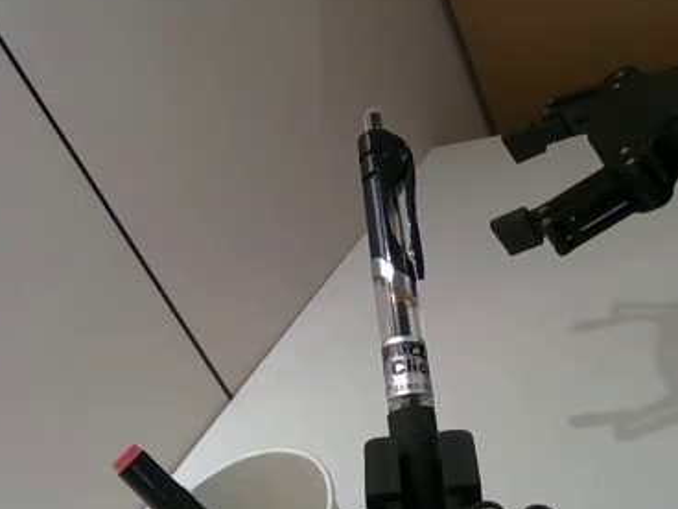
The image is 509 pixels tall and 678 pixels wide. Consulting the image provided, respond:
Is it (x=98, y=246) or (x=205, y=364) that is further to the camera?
(x=205, y=364)

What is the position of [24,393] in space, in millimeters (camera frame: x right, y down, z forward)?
(-193, 85, 464)

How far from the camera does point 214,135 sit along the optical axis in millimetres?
604

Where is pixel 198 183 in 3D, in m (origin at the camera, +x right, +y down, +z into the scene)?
(-0.112, -0.057, 0.588)

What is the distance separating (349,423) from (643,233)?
277 mm

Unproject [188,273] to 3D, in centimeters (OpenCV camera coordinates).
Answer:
(-11.5, 1.4, 57.4)

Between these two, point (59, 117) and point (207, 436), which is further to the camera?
point (207, 436)

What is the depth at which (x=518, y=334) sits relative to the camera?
515 millimetres

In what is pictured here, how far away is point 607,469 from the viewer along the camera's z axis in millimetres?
390

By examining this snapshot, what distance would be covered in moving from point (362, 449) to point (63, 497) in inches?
7.55

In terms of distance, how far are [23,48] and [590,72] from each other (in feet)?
2.04

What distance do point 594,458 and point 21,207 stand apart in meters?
0.38

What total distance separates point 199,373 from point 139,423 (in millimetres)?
64

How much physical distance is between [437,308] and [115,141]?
27.4cm

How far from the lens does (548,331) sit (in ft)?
1.67

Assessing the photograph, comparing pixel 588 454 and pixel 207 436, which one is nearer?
pixel 588 454

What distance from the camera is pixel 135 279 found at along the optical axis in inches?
21.04

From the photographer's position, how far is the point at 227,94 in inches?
24.35

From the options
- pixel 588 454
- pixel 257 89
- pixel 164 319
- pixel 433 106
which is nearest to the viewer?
pixel 588 454

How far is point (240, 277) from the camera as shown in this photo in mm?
617

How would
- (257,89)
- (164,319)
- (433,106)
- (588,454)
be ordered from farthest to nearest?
(433,106) > (257,89) > (164,319) > (588,454)

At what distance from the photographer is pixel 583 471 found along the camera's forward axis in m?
0.40

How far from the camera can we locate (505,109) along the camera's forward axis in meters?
0.92
